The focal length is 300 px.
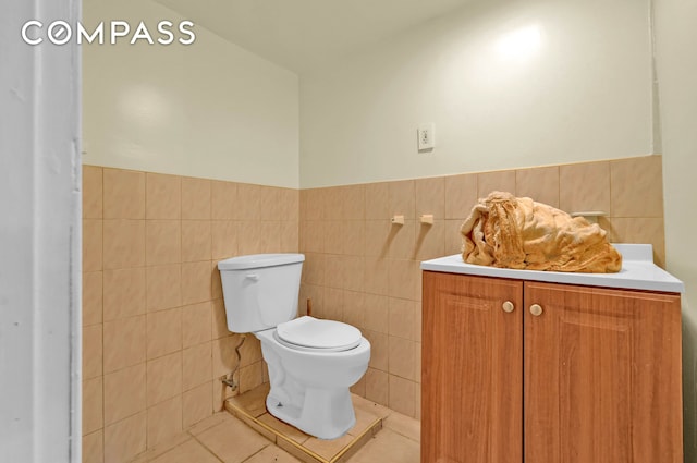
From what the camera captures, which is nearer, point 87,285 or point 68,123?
point 68,123

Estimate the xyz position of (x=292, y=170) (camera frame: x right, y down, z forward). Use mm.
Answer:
(-374, -407, 1988)

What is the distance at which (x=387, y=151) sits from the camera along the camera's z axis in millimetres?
1627

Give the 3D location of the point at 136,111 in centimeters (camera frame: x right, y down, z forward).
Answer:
(-93, -53, 131)

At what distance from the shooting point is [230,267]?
150cm

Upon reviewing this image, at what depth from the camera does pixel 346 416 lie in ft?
4.60

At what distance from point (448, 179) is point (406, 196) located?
226mm

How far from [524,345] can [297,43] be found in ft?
5.81

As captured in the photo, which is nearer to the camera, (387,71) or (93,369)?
(93,369)

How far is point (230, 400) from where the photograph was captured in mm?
1589

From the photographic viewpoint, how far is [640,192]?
1.04 metres

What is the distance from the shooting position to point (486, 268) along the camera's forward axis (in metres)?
0.90

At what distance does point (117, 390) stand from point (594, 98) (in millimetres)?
2214

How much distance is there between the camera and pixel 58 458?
0.25 meters

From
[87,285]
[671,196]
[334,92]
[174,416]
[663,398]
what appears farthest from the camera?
[334,92]

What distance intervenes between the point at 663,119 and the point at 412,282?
3.57 feet

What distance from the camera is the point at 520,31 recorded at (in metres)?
1.24

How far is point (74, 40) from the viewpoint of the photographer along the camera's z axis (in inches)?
10.9

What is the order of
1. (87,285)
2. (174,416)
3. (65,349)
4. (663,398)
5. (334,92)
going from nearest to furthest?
(65,349) → (663,398) → (87,285) → (174,416) → (334,92)

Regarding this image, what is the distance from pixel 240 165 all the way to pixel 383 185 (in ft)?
2.71

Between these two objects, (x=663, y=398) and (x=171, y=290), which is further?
(x=171, y=290)

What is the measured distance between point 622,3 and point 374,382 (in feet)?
6.33

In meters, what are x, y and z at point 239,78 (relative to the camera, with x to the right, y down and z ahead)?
(-0.62, -0.87, 1.70)
